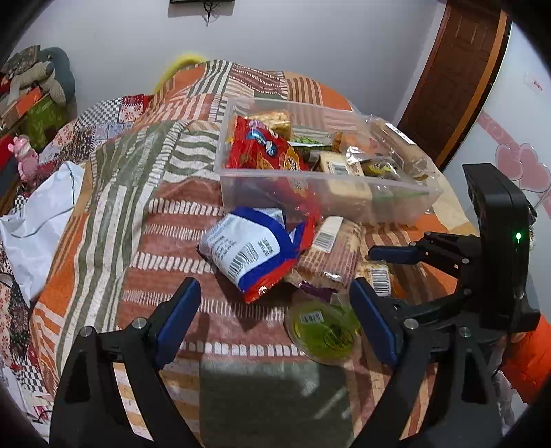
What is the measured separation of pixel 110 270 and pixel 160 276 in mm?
85

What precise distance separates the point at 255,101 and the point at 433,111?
213.8 cm

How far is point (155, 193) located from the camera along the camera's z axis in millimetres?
210

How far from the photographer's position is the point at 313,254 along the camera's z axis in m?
0.136

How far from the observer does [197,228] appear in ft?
0.678

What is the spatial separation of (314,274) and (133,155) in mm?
269

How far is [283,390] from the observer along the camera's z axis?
0.390ft

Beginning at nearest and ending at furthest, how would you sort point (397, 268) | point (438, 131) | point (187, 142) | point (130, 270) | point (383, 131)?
point (130, 270) < point (397, 268) < point (383, 131) < point (187, 142) < point (438, 131)

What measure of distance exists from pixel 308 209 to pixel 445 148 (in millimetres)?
1367

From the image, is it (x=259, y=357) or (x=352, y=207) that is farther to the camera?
(x=352, y=207)

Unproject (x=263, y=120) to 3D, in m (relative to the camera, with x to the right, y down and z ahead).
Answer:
(-0.016, -0.129, 0.244)

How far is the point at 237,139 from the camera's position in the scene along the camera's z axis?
0.186 metres

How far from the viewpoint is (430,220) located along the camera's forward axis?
27.0 centimetres

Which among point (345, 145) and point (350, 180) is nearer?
point (350, 180)

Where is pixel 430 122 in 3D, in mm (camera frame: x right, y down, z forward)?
(1499, -977, 1471)

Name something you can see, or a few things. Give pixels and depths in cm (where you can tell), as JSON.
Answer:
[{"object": "clear snack bin", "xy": [310, 192]}, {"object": "green jelly cup", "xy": [325, 331], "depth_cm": 12.6}, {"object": "blue-and-white snack bag", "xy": [251, 248], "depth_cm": 12.7}, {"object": "patchwork quilt", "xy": [137, 192], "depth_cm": 20.8}]

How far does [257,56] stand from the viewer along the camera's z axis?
1.130m

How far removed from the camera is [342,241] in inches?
6.21
